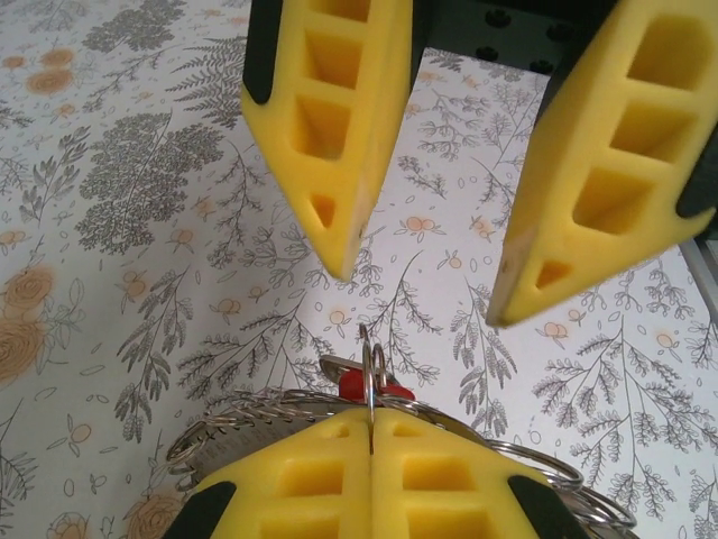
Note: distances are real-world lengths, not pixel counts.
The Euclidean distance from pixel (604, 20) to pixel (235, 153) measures 31.8 cm.
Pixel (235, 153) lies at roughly 35.5 cm from the camera.
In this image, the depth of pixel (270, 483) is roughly 6.6 cm.
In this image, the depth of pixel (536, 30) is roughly 10.9 cm.
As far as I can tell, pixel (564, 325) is 27.1 cm from the camera.
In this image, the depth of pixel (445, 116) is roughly 39.2 cm.
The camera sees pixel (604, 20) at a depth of 7.7 cm.
